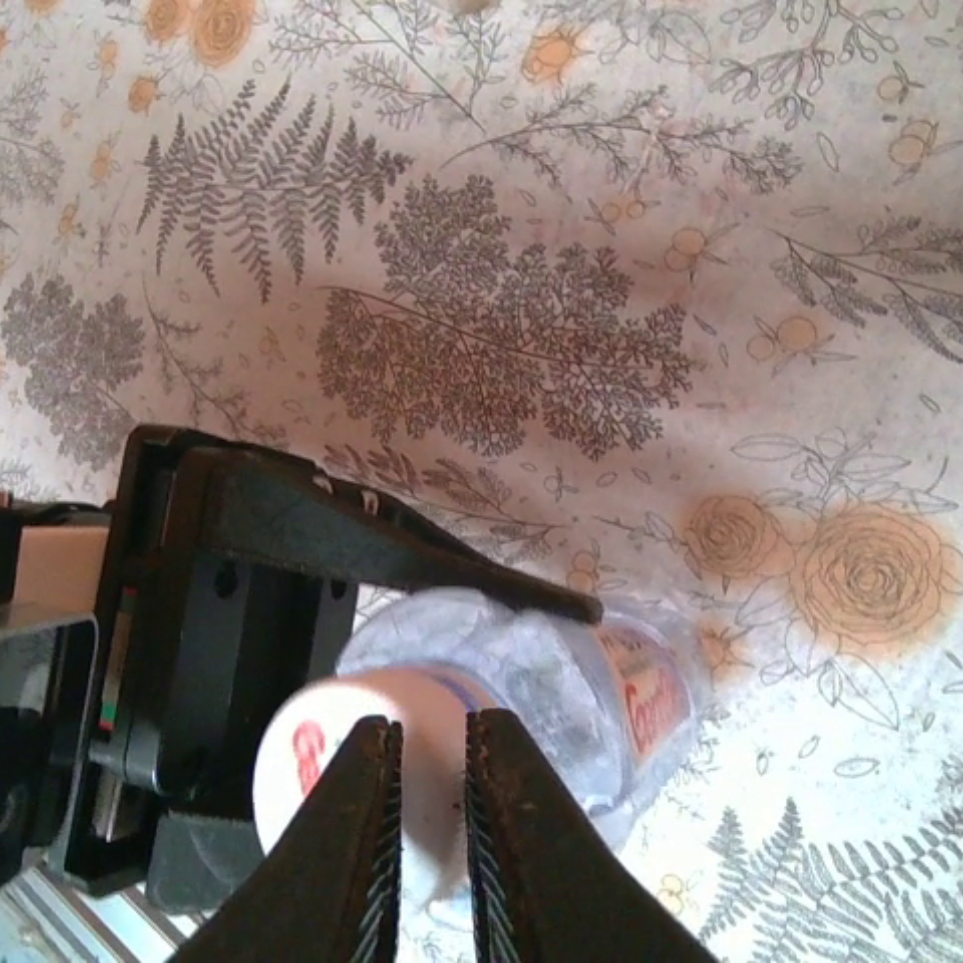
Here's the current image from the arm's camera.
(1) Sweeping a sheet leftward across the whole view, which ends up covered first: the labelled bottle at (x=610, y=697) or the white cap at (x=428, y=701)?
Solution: The labelled bottle
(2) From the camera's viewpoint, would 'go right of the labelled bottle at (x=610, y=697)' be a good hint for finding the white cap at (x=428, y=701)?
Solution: No
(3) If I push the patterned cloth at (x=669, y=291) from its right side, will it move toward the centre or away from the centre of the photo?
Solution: Toward the centre
